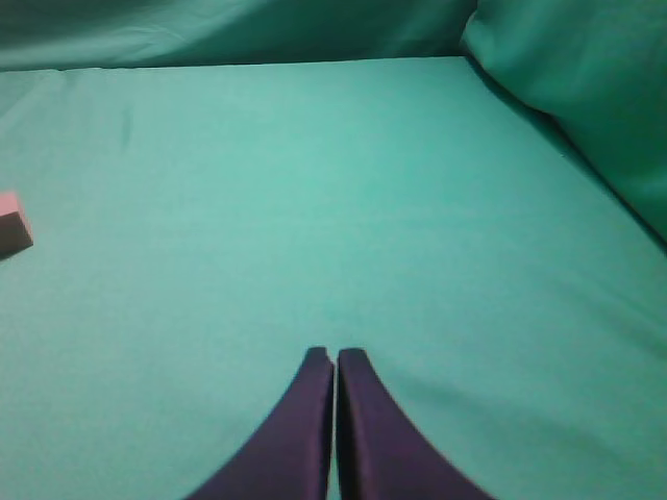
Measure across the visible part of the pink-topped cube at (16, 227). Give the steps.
Real span ≈ 3.7 cm
Endpoints: (16, 197), (16, 251)
Span in pixels = 251 - 197 = 54 px
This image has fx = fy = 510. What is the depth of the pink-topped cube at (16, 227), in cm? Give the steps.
Depth = focal length * real span / span in pixels = 510 * 3.7 / 54 = 34.9 cm
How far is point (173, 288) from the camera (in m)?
0.317
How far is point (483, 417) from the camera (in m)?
0.239
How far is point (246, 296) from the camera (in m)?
0.310
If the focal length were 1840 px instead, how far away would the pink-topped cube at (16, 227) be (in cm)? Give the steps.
Depth = focal length * real span / span in pixels = 1840 * 3.7 / 54 = 126.1 cm
